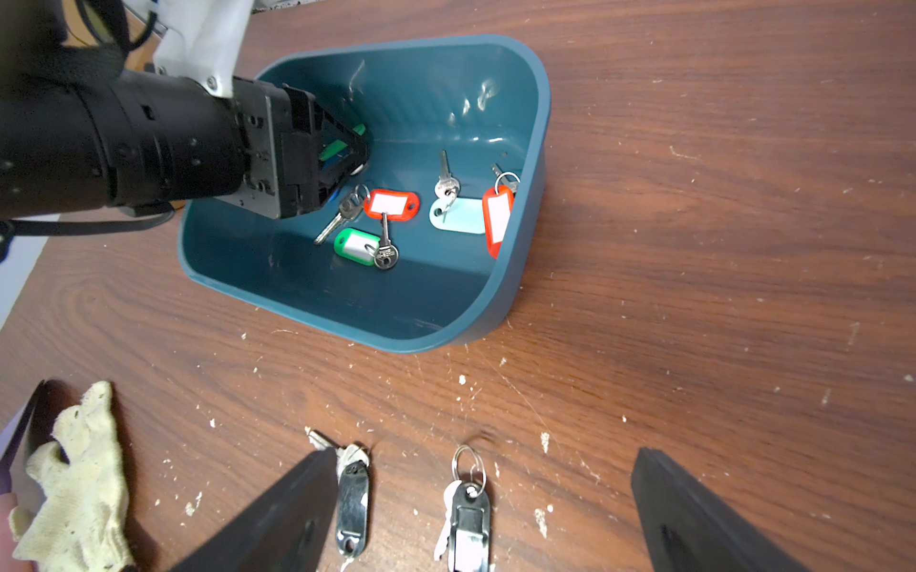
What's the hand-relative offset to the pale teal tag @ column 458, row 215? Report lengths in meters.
left 0.010 / up 0.027 / forward 0.166
